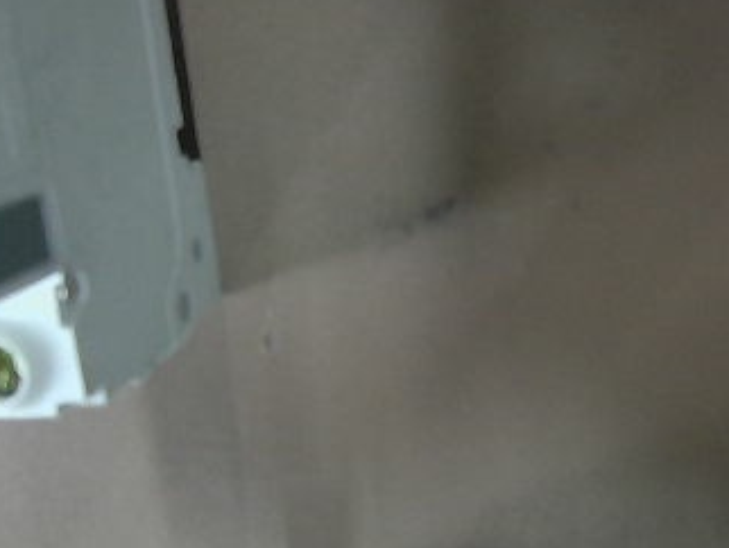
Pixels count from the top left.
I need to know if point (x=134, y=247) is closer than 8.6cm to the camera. No.
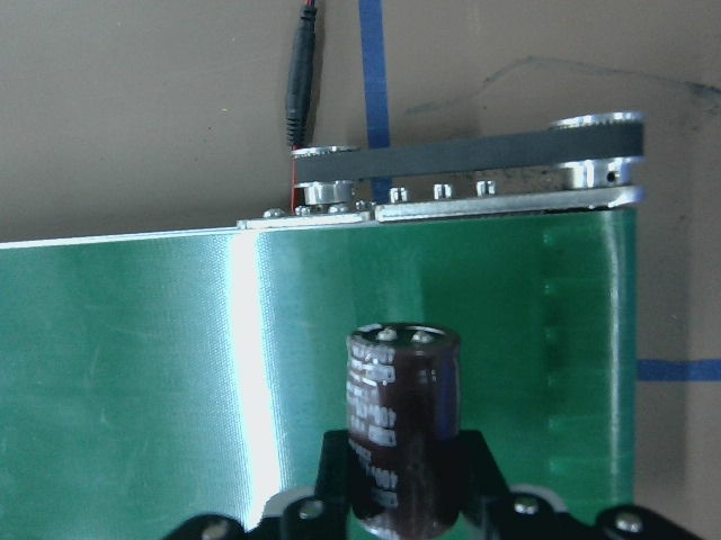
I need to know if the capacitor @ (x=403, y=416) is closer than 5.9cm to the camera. No.
